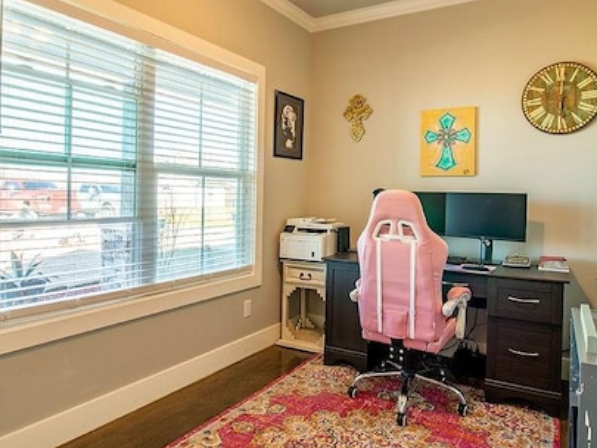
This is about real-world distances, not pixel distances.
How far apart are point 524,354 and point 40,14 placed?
3002 millimetres

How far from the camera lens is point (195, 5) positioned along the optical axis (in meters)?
2.80

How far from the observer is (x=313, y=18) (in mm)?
3891

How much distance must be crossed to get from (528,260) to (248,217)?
1.94 m

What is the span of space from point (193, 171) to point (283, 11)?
1632 mm

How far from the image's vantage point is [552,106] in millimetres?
3008

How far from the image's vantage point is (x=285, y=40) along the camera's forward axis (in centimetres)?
366

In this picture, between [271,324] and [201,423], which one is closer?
[201,423]

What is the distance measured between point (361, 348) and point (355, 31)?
8.38 feet

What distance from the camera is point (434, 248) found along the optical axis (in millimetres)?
2322

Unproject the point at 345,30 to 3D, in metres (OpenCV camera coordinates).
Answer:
(0.41, -1.66, 3.83)

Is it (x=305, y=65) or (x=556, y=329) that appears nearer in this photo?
(x=556, y=329)

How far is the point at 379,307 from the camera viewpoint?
2491 millimetres

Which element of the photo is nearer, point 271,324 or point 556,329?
point 556,329

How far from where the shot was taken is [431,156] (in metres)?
3.46

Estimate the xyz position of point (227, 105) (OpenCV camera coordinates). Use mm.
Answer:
(-488, -825, 3138)

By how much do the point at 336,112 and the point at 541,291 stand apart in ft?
7.13

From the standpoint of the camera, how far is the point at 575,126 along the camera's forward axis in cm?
294

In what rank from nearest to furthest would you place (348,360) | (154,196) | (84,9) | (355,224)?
(84,9), (154,196), (348,360), (355,224)

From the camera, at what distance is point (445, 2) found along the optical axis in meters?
3.34

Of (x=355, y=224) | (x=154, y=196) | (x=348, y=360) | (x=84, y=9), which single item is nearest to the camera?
(x=84, y=9)

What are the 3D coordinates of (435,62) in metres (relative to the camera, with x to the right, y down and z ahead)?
(1.05, -1.24, 3.43)

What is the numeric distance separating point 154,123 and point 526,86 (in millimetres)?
2489
